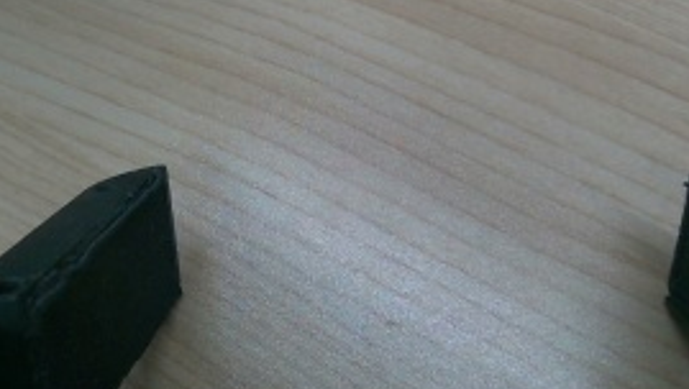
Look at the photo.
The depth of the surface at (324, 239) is 0.103 meters.
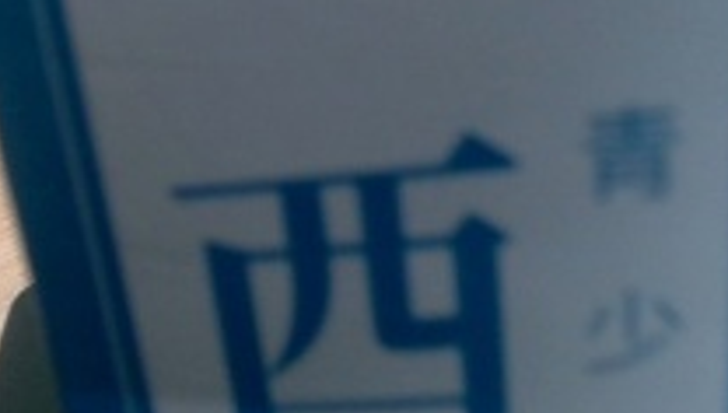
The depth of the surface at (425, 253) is 0.043 meters.
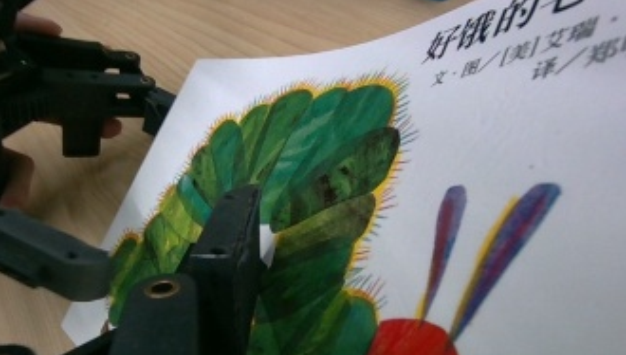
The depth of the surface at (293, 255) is 0.125 meters.
